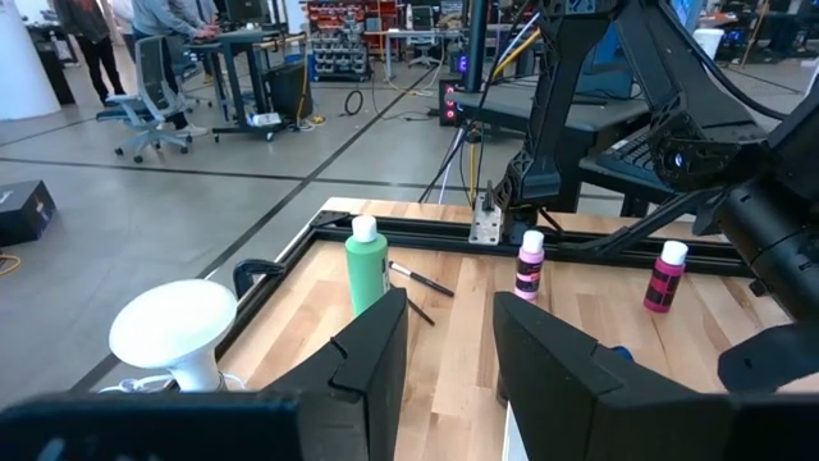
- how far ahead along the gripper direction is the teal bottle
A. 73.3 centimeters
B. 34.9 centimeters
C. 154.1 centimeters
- B.
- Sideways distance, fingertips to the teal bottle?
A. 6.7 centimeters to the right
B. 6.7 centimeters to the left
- B.
